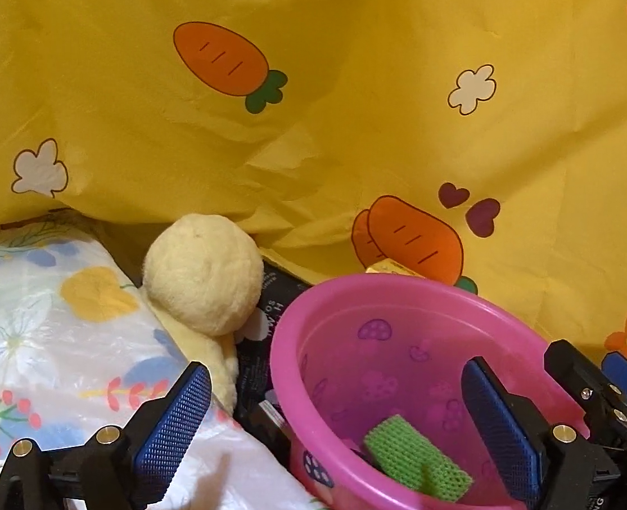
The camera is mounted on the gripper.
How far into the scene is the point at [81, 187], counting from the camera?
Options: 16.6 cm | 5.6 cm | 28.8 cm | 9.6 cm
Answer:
28.8 cm
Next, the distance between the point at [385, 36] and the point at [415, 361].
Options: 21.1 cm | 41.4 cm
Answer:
41.4 cm
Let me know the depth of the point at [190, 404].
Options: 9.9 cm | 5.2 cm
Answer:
9.9 cm
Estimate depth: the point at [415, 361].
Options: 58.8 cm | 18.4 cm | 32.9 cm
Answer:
32.9 cm
